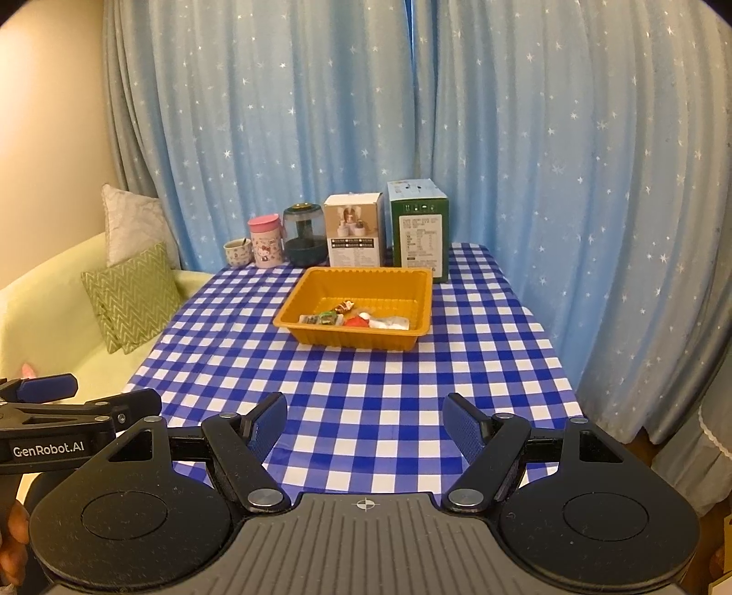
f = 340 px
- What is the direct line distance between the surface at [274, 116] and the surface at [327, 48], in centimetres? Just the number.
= 30.9
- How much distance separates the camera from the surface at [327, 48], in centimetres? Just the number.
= 82.1
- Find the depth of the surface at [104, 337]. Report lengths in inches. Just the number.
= 46.7
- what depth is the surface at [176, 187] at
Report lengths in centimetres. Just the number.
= 131.8
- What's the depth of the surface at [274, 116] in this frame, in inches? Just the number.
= 39.8
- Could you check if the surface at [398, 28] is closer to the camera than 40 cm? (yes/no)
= No
